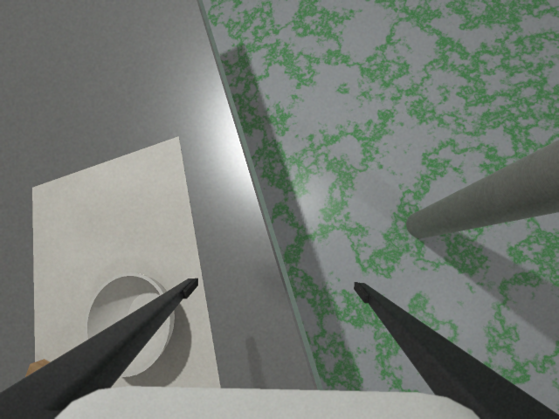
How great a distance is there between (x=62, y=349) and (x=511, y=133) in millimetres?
1250

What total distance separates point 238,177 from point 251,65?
104.4cm

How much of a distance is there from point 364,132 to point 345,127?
0.249 feet

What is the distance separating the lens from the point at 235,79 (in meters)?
1.11

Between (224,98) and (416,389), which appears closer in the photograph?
(224,98)

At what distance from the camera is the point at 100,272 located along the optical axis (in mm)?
274

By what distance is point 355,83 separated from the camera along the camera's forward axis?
39.30 inches

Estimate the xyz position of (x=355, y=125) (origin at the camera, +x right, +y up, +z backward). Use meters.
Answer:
(0.296, 0.326, -0.967)

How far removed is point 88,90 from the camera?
328 millimetres

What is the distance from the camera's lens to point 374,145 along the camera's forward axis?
93.9cm

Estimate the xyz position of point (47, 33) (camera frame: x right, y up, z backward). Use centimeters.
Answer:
(-33.8, 25.7, -36.4)

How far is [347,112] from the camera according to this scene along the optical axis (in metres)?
0.98

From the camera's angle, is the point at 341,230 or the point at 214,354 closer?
the point at 214,354

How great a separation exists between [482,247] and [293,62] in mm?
997

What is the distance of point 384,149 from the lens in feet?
3.04

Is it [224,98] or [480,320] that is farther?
[480,320]

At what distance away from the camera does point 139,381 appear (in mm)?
244

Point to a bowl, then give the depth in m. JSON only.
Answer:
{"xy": [120, 305], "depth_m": 0.252}
